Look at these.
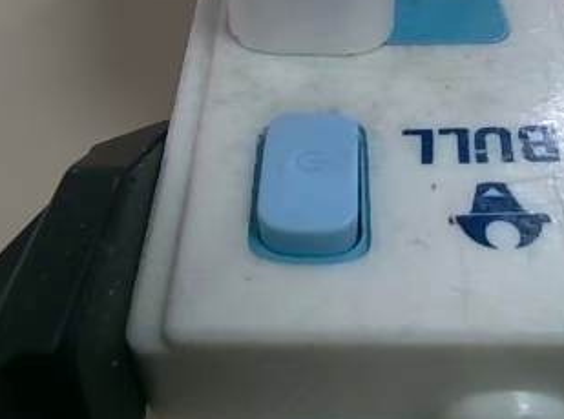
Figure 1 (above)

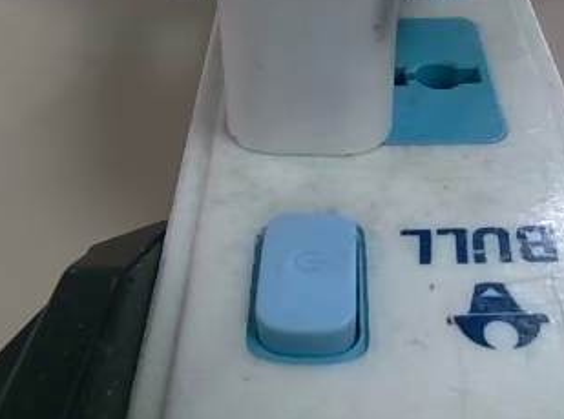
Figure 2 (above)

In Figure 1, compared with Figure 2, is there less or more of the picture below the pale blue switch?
More.
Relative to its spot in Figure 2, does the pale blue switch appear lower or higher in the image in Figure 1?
Higher.
